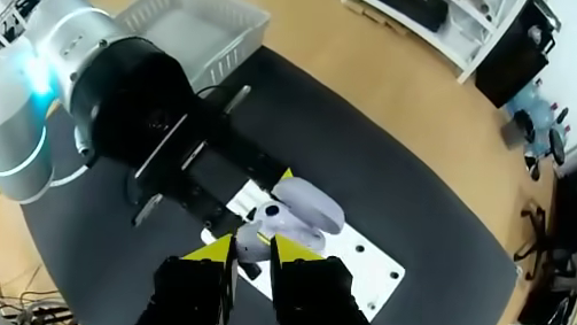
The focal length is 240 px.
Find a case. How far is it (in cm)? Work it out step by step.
Location: (304, 206)
Edge pixels: (300, 218), (320, 190)
Span in pixels = sqrt((320 - 300)^2 + (218 - 190)^2) = 34 px
Physical span: about 2.0 cm
Depth = focal length * physical span / span in pixels = 240 * 2.0 / 34 = 14.1 cm
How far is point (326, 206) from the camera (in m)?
0.134
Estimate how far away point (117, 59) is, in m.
0.097
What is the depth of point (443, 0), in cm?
123.0
